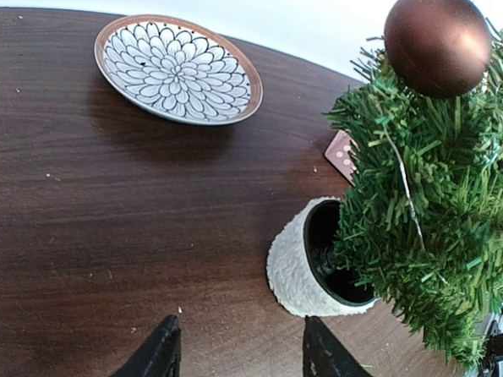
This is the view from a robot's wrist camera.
Input: For the brown bauble to stay on its side of the gripper but get farther away, must it move left or right in the camera's view?
Output: right
Input: Compared with the left side of the image, does the right side show more or less of the brown bauble?
Output: more
